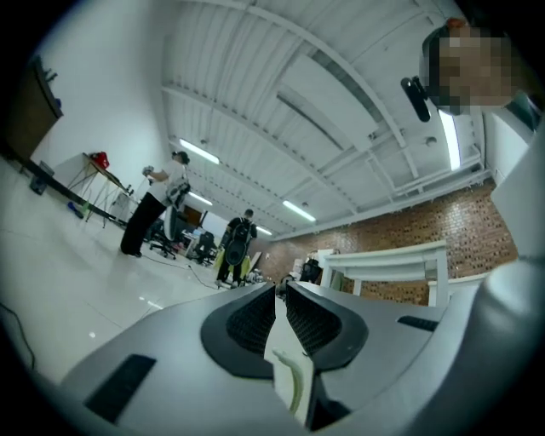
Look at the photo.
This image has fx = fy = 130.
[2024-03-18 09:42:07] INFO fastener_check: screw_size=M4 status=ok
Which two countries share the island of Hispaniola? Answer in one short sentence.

Haiti and the Dominican Republic share Hispaniola.

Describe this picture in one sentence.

A wide fisheye view from a gripper shows its dark ridged jaws in front, with several people standing in a large white room that has a brick wall at the far side.

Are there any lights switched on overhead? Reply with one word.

Yes

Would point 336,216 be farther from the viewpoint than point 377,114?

yes

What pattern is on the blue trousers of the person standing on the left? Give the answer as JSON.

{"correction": "The trousers of the person standing on the left are black, not blue, and no pattern can be seen on them."}

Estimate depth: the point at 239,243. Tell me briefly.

I'd estimate 2.38 meters.

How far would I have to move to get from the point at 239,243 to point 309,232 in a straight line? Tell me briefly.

I'd say 3.17 meters.

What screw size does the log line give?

M4

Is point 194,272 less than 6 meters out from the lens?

yes

